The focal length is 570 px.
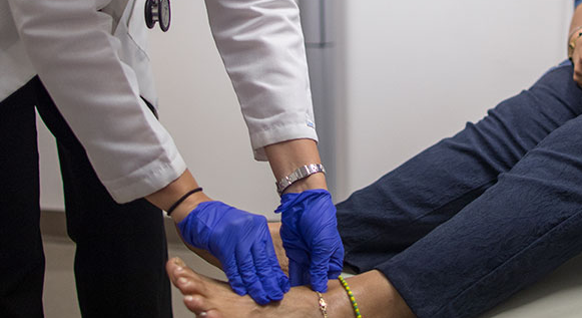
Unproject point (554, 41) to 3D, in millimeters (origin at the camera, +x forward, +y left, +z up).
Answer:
(1783, -813, 362)

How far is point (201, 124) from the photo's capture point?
5.98ft

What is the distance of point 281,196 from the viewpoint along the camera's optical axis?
0.83 metres

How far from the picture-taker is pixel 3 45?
2.39ft

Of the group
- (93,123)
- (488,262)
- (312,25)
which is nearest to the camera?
(93,123)

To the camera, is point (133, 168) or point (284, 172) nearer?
point (133, 168)

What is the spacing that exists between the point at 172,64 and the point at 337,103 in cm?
53

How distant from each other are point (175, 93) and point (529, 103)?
1.08 metres

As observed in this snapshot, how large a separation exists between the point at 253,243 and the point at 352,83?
3.58 ft

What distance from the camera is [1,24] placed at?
71cm

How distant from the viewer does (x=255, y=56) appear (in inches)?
32.7

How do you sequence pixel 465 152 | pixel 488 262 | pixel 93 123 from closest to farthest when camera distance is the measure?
pixel 93 123 → pixel 488 262 → pixel 465 152

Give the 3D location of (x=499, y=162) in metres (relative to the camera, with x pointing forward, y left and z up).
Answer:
(1.03, -0.37, -0.01)

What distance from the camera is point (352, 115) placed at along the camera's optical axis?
5.83 feet

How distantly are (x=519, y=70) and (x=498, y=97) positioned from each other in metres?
0.10

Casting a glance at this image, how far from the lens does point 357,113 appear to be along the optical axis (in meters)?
1.78

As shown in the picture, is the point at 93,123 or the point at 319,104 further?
the point at 319,104

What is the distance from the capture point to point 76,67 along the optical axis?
659 mm

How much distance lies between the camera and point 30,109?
81 cm

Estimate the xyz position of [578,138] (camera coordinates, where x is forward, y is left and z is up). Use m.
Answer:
(0.91, -0.45, 0.03)

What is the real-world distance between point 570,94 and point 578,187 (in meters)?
0.32

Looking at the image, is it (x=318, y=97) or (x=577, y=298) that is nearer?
(x=577, y=298)

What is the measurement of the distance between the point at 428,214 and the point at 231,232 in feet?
1.36
